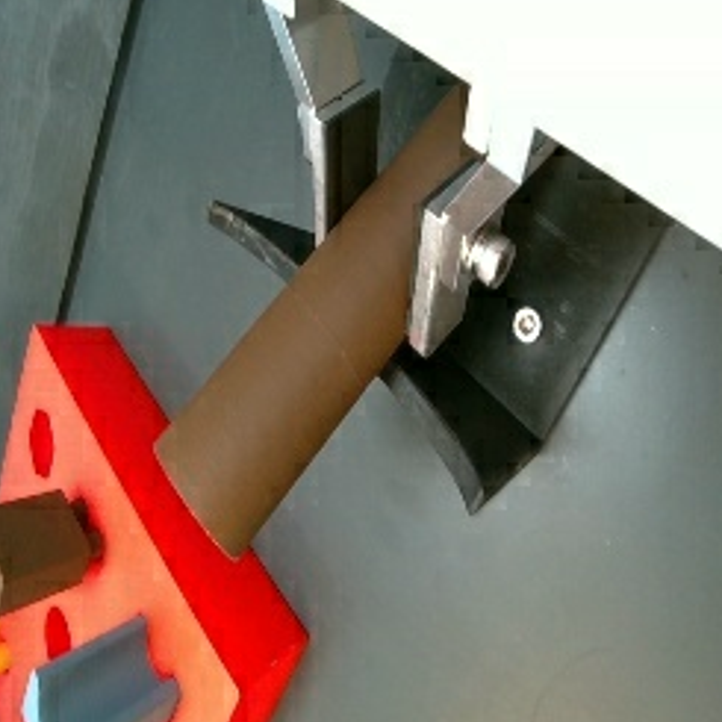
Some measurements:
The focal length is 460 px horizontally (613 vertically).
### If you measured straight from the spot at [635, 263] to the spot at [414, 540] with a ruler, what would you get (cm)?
12.1

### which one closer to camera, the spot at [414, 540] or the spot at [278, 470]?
spot at [278, 470]

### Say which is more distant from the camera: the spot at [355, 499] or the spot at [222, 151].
spot at [222, 151]

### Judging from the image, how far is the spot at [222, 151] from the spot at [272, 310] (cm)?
16.7

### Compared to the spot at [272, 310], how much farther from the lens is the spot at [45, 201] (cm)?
20.0

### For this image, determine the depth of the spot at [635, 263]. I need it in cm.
15.4

